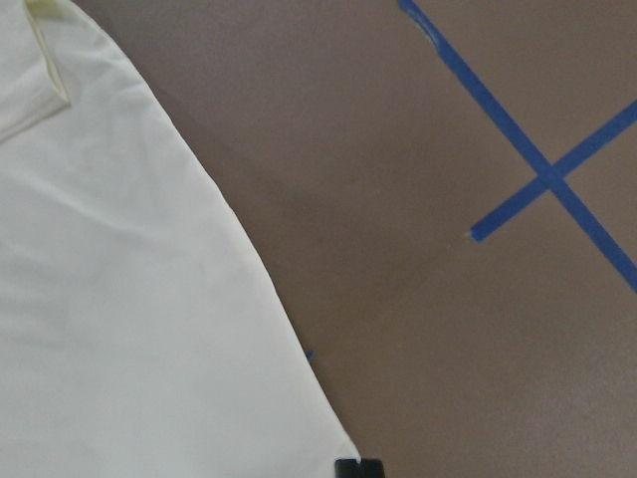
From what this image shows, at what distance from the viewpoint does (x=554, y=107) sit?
0.939 feet

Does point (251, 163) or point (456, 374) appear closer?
point (456, 374)

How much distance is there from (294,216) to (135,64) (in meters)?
0.15

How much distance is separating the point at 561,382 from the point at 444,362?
67mm

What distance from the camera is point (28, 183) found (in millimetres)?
306

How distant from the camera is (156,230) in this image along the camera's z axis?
294mm

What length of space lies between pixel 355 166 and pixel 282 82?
7.5cm

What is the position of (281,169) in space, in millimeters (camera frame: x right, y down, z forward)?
(-25, -43, 294)

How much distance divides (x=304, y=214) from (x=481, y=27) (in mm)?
166

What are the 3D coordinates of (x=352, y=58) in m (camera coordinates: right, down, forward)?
(0.022, -0.117, 0.301)

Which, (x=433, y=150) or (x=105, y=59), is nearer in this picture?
(x=433, y=150)

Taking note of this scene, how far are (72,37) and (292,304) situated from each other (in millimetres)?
237

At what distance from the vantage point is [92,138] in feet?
1.00

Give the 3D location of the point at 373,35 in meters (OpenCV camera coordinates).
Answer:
(0.035, -0.132, 0.301)

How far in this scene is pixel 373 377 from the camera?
274 millimetres

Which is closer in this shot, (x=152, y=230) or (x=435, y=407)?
(x=435, y=407)

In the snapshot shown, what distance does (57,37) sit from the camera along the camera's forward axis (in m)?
0.32

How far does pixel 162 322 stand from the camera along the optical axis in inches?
11.19

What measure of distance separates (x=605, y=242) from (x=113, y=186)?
0.31 metres

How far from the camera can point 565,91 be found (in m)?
0.29

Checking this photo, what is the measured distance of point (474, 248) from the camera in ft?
0.92
